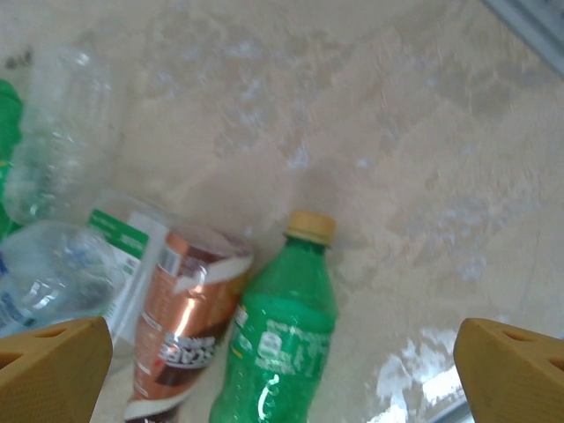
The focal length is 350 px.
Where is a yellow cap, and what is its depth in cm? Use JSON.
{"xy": [311, 227], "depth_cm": 20.9}
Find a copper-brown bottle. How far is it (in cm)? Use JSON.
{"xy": [181, 317], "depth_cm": 20.0}
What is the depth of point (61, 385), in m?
0.075
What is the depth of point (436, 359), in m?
0.229
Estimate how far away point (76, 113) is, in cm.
23.9
